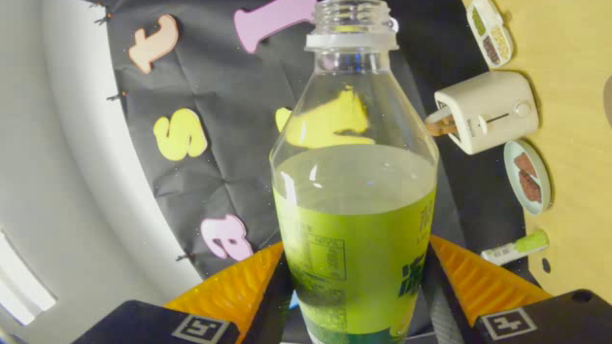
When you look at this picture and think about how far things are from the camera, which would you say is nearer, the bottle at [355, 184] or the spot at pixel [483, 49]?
the bottle at [355, 184]
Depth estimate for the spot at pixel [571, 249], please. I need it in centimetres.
51.5 centimetres
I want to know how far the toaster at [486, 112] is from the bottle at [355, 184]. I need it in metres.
0.512 metres
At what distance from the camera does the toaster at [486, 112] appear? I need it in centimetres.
48.9 centimetres
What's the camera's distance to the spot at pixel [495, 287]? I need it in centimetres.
9.2 centimetres
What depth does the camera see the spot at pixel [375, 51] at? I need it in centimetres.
9.6 centimetres
